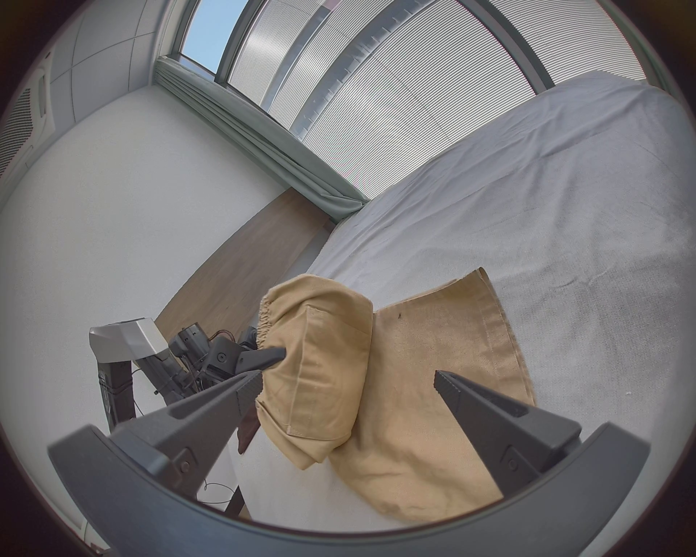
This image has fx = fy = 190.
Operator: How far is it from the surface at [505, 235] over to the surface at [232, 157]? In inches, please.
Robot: 65.3 in.
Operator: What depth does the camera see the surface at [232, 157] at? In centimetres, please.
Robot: 112.3 cm.
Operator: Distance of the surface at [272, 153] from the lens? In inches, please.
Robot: 42.7 in.
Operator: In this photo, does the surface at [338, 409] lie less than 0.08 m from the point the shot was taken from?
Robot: No.
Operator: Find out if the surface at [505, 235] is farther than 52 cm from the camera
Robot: No.
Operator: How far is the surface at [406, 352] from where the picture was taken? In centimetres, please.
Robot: 24.1 cm.
